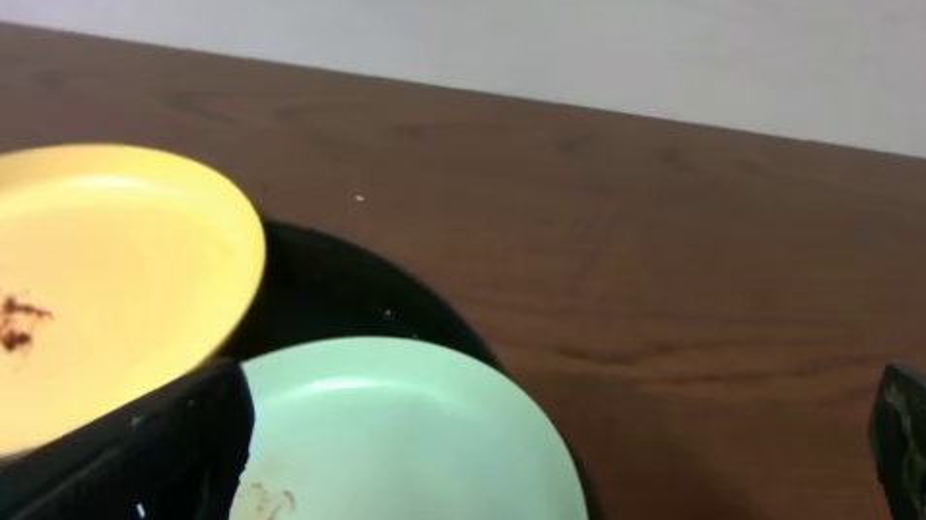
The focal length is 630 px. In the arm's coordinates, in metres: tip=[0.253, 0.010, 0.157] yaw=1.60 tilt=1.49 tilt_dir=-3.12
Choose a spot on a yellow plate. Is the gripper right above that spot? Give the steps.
Yellow plate: at (72, 297)
Spot straight below the gripper: below the picture
Offset right in the picture ≈ -0.217 m
Offset up in the picture ≈ 0.166 m
Picture right, in the arm's axes = (cos(yaw), sin(yaw)) = (cos(1.60), sin(1.60)) = (-0.029, 1.000)
Picture up, in the arm's axes = (-sin(yaw), cos(yaw)) = (-1.000, -0.029)
Move = offset right × picture right + offset up × picture up = -0.217 × (-0.029, 1.000) + 0.166 × (-1.000, -0.029) = (-0.160, -0.222) m
Target = tip + move = (0.253, 0.010) + (-0.160, -0.222) = (0.093, -0.212) m
Length of the move = √((-0.160)² + (-0.222)²) = 0.274 m
Lined up (within 0.02 m)? 0.274 ≥ 0.02, so no
